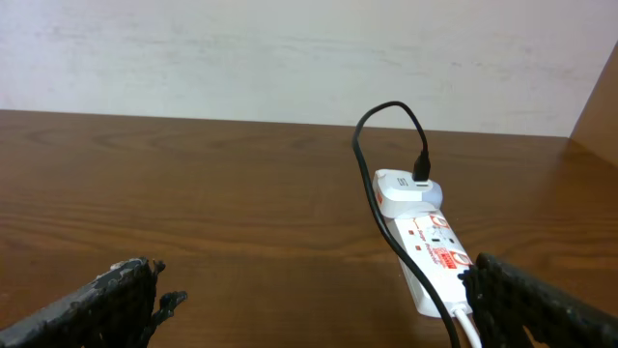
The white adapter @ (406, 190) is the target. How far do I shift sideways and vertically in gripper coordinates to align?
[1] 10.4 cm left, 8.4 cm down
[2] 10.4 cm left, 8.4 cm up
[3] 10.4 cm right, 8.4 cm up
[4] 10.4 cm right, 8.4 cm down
[4]
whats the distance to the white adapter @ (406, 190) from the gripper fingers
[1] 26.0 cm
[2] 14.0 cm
[1]
